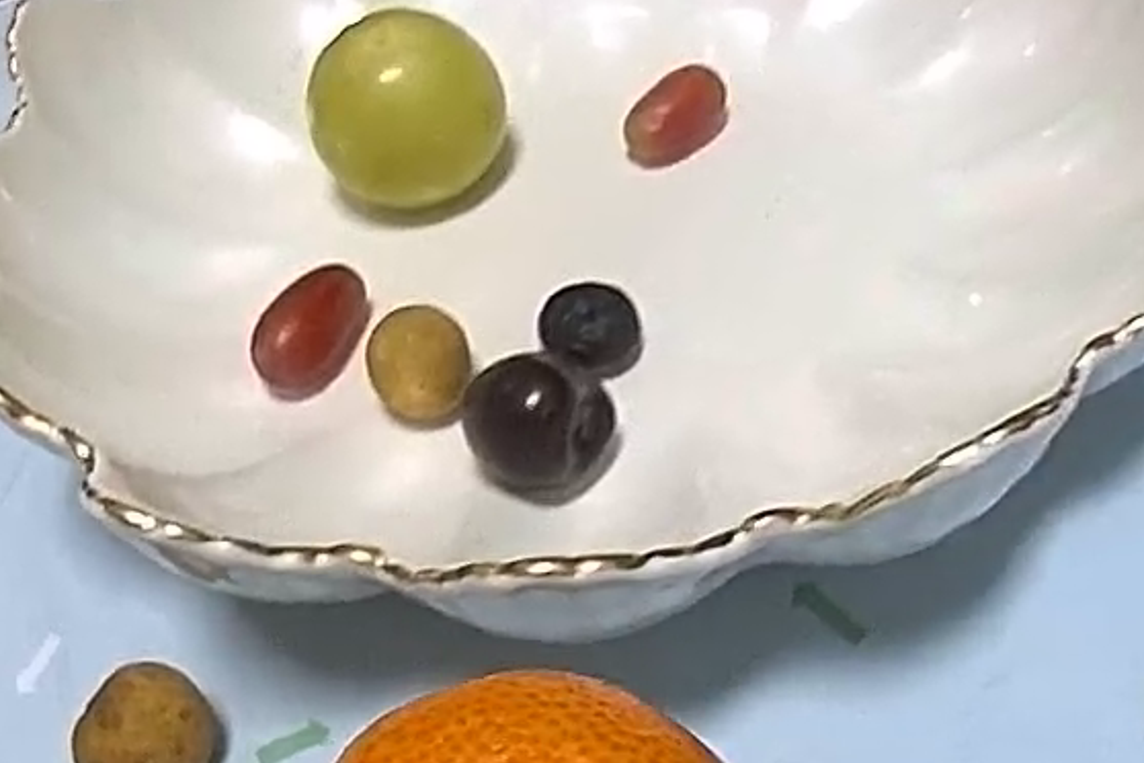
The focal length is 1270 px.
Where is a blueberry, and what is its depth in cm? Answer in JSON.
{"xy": [593, 329], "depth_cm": 25.5}
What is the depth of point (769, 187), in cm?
28.9
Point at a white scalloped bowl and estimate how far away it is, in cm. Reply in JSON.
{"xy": [958, 197], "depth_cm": 27.3}
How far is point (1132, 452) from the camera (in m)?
0.232
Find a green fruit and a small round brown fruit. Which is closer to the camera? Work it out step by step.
Green fruit: at (400, 97), depth: about 27.8 cm
Small round brown fruit: at (150, 735), depth: about 21.6 cm
Depths: 21.6 < 27.8
Closer: small round brown fruit
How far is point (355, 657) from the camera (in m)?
0.241
